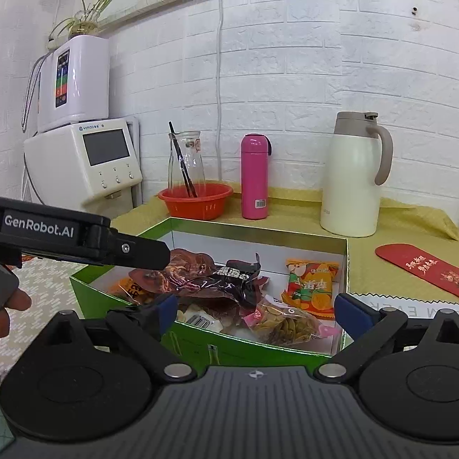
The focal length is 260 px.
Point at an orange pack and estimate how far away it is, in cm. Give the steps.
Pixel: (309, 286)
Endpoints: (287, 286), (332, 291)
Span in the image = sqrt((332 - 287)**2 + (291 - 286)**2) = 45 px
Real span ~ 5.7 cm
Distance from the camera = focal length * real span / span in the image = 260 * 5.7 / 45 = 32.9 cm
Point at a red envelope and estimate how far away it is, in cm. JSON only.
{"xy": [433, 272], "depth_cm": 37.6}
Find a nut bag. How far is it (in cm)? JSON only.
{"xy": [284, 323], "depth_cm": 22.1}
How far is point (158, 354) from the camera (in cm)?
6.2
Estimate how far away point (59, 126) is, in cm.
59.9
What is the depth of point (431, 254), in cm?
44.4
